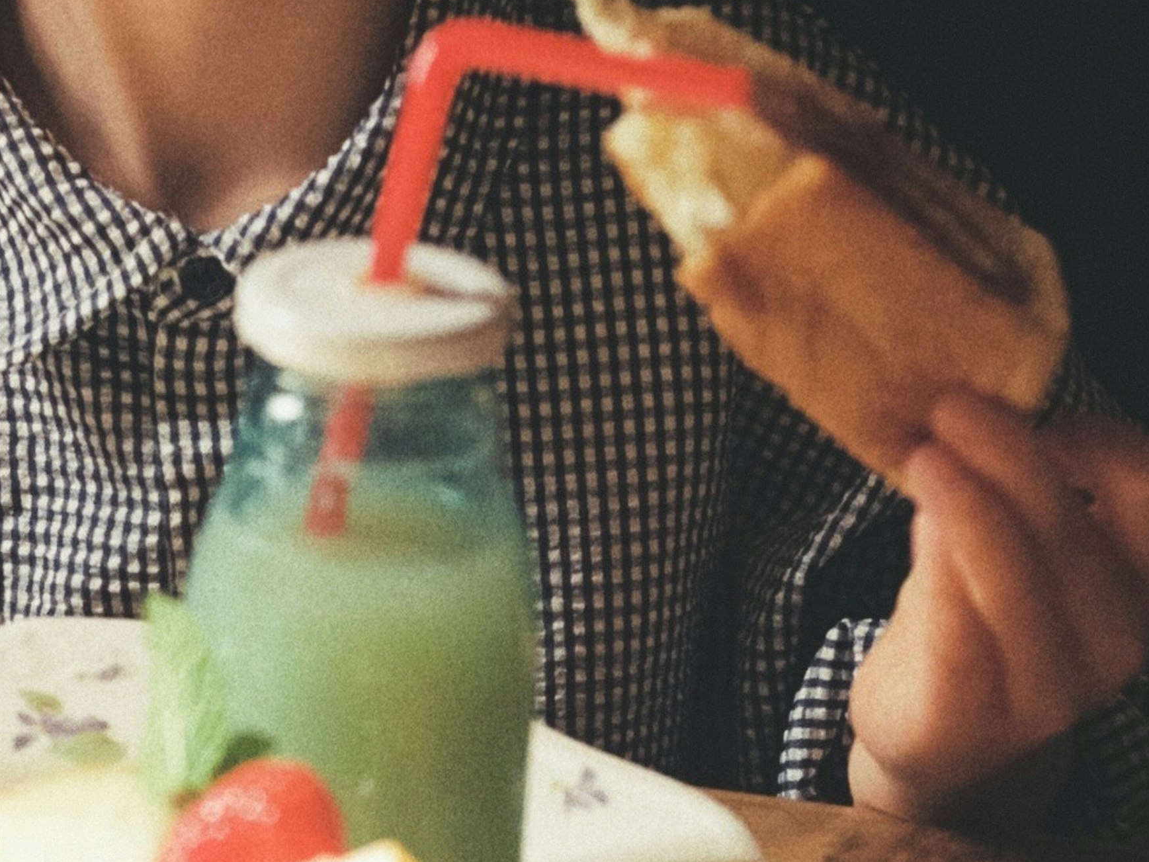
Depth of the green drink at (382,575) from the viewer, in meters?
0.564 meters, roughly.
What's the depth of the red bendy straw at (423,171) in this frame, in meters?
Roughly 0.548 meters from the viewpoint.
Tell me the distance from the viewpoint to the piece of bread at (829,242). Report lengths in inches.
Depth: 23.6 inches.
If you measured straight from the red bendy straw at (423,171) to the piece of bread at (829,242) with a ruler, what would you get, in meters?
Roughly 0.093 meters.
